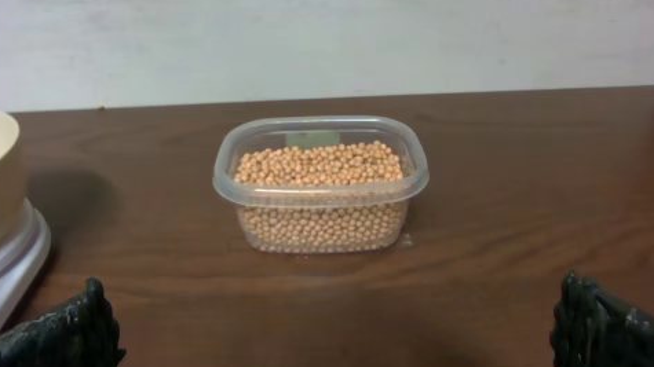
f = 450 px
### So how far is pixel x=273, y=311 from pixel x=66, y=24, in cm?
about 45.4 centimetres

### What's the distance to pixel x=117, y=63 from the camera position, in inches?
about 22.1 inches

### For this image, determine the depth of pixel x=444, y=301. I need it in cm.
about 30.8 centimetres

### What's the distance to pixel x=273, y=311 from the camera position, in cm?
about 30.4 centimetres

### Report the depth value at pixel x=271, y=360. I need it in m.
about 0.272 metres

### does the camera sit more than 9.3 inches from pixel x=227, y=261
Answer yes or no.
yes

